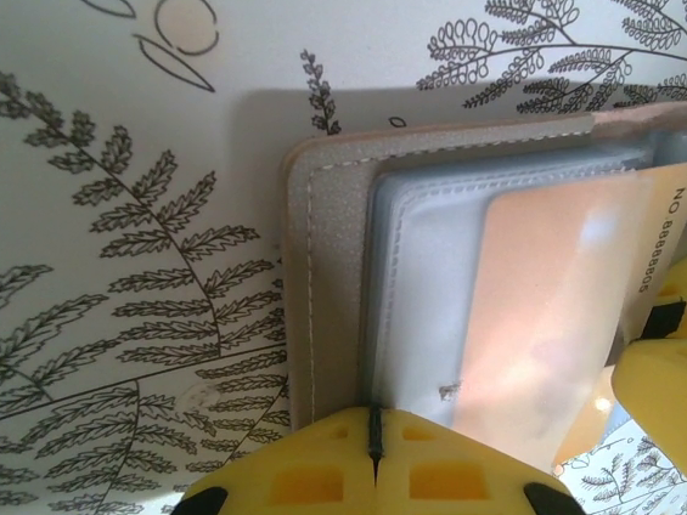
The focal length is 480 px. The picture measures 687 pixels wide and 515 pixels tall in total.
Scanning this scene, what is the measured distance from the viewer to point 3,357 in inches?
2.60

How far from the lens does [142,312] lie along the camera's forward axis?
72 mm

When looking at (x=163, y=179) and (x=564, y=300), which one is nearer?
(x=163, y=179)

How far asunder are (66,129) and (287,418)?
0.206 feet

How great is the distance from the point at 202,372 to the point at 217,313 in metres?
0.011

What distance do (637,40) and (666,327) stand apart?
0.065 metres

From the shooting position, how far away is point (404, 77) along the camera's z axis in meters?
0.073

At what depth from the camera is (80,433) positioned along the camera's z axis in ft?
0.248

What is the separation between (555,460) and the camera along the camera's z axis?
12.1cm

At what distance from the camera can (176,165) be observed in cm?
6.5

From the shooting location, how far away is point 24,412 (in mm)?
71

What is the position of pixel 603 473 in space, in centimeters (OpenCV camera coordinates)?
(10.0, 8.3, 17.5)

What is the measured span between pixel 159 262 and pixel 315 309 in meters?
0.024

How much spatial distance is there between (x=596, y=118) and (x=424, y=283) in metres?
0.048

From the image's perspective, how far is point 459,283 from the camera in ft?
0.254

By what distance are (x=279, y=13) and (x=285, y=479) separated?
0.065 meters

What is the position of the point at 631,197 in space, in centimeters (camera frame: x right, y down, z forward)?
(5.3, -1.1, 8.3)

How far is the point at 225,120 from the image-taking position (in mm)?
65

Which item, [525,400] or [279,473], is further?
[525,400]

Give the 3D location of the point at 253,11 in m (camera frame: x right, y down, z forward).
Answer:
(-0.011, -0.032, 0.061)
